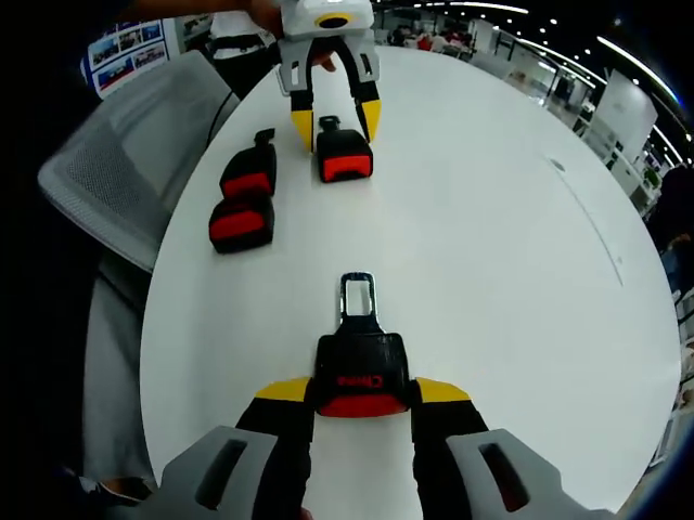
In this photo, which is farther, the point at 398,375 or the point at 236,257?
the point at 236,257

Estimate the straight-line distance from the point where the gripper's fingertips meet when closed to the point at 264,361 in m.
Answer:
0.06

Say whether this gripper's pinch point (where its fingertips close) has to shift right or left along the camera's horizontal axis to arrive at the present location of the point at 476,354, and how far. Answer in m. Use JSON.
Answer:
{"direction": "right", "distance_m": 0.081}

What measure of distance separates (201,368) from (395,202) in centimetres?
21.1

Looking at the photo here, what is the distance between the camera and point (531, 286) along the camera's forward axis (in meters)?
0.16

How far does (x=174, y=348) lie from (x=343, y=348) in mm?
138

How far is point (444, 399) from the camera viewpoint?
3.13 inches

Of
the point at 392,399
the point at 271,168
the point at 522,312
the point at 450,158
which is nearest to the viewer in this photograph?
the point at 392,399

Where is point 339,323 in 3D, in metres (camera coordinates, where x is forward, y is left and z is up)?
(0.148, 0.010, -0.036)

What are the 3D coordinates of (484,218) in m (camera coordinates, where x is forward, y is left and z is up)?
(0.197, -0.127, 0.050)

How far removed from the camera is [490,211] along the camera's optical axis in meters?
0.20

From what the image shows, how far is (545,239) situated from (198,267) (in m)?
0.35

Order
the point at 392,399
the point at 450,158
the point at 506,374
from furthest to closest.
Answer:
1. the point at 450,158
2. the point at 506,374
3. the point at 392,399

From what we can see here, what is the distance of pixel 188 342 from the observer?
13.4cm

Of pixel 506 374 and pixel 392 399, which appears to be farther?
pixel 506 374

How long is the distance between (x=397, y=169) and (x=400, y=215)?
0.218 ft

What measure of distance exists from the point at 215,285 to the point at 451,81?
0.78 meters

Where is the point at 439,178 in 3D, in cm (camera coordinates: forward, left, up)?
(22.2, -9.1, 9.7)

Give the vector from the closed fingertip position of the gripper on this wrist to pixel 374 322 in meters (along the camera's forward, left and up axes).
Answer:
(0.010, -0.008, 0.030)

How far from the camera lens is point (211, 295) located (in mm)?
154

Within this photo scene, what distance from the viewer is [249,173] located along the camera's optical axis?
175 mm

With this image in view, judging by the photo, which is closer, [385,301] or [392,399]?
[392,399]

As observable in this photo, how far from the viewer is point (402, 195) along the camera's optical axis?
0.673 feet

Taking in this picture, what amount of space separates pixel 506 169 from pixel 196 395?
0.41 m

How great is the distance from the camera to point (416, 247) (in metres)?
0.18

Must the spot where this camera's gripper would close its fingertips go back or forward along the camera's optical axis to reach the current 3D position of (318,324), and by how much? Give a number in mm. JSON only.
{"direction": "forward", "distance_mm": 22}

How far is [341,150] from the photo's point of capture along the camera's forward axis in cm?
19.1
